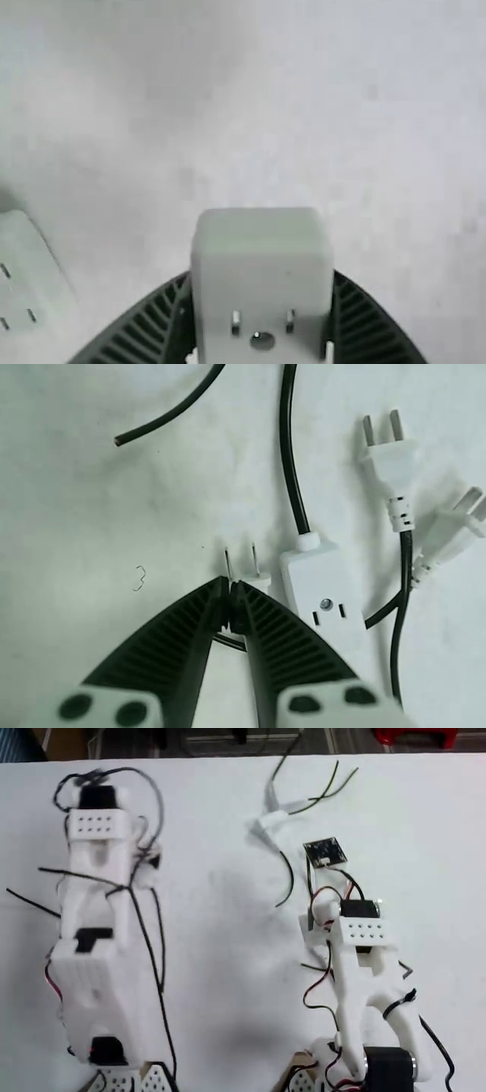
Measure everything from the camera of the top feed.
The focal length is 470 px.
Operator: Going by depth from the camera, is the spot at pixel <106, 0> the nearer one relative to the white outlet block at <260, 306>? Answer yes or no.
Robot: no
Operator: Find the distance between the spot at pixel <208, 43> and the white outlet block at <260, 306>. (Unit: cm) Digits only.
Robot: 10.9
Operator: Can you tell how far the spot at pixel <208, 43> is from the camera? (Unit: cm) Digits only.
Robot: 17.8
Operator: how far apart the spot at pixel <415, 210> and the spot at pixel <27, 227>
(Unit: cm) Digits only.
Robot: 16.0
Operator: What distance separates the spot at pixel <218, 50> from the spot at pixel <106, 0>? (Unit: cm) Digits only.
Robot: 4.4
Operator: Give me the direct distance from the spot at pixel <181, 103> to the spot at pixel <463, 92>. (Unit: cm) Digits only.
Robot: 11.1
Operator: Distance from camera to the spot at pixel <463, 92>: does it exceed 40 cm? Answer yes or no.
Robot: no
